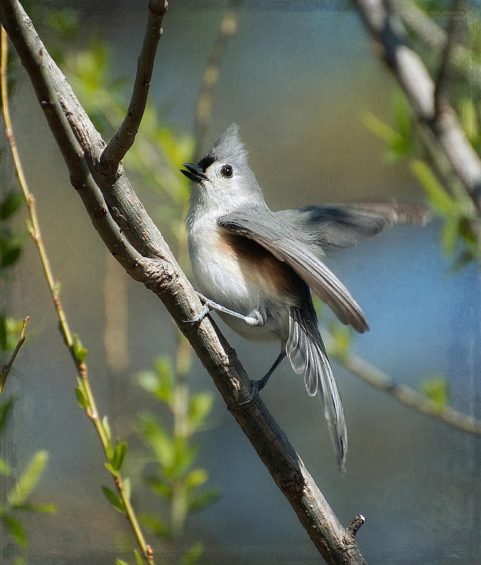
Question: which one is more distant the green leaf near (28, 479) or the tufted titmouse near (276, 267)
Answer: I'd go with the tufted titmouse.

Question: What's the physical length of the green leaf near (28, 479) (mm)? No need to be exact.
Answer: It measures roughly 23 mm.

Question: How far does the tufted titmouse near (276, 267) sit from the green leaf near (28, 479) (mm)? No need to be exact.
Answer: They're about 135 mm apart.

